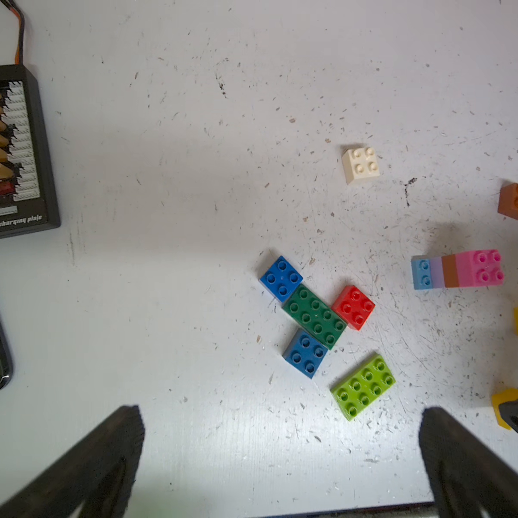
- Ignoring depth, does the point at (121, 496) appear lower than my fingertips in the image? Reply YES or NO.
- YES
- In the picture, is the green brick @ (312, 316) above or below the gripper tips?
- Above
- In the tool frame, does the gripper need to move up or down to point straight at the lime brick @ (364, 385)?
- Down
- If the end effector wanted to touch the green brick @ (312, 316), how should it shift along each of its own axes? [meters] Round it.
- Right 0.03m; down 0.09m; forward 0.17m
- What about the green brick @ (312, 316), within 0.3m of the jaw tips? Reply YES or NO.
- YES
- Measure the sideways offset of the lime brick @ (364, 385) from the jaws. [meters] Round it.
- Right 0.08m
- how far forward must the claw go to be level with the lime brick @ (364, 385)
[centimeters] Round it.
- Roughly 14cm
